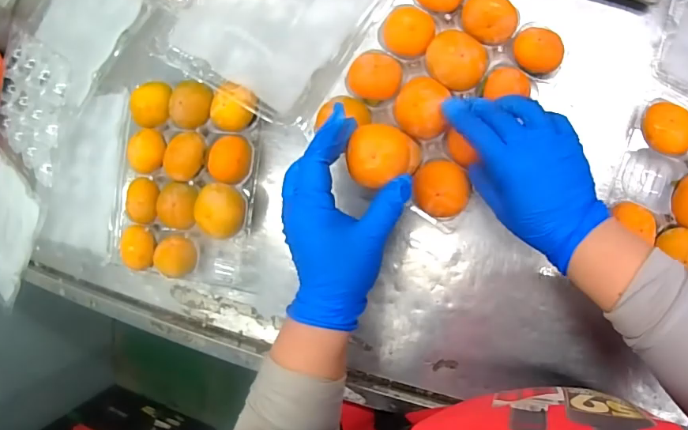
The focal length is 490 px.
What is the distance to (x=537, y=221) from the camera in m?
0.347

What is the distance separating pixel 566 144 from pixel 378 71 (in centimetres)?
18.0

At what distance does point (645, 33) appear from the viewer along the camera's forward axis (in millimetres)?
404

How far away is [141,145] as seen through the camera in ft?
1.634

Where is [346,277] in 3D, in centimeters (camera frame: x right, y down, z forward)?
(0.1, 4.6, 35.4)

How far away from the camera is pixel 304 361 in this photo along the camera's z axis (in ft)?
1.159

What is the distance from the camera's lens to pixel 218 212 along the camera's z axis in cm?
45.6

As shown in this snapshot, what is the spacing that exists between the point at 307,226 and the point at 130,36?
0.362 m

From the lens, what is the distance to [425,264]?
470 millimetres

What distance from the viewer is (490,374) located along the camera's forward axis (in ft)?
1.452

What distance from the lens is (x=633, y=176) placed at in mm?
404

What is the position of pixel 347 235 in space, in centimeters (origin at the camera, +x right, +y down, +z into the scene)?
(0.2, 1.5, 35.5)

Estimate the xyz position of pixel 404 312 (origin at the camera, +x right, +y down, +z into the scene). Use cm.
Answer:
(6.0, 9.7, 47.5)

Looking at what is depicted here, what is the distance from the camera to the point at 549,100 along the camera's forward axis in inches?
16.21

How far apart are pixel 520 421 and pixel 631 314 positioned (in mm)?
126

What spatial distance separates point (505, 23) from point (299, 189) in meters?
0.236

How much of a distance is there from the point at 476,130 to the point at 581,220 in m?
0.105
